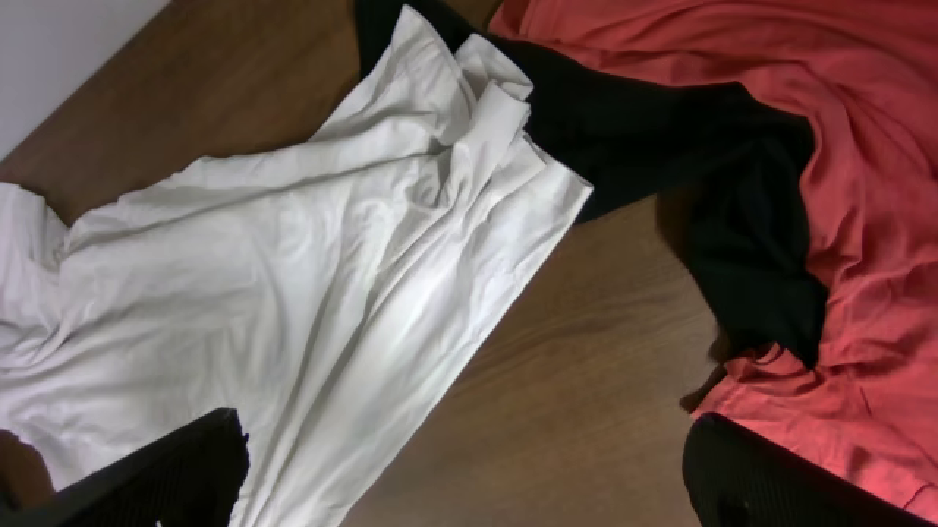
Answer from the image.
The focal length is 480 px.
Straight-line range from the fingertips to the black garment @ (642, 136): 0.29 meters.
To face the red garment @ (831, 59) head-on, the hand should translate 0.21 meters right and 0.06 meters up.
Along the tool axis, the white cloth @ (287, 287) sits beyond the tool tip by 0.30 meters.
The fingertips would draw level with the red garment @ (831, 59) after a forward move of 0.23 meters.
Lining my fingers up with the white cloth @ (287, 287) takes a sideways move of 0.16 meters left.
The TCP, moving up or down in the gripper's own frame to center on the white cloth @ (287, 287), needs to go 0.12 meters down.
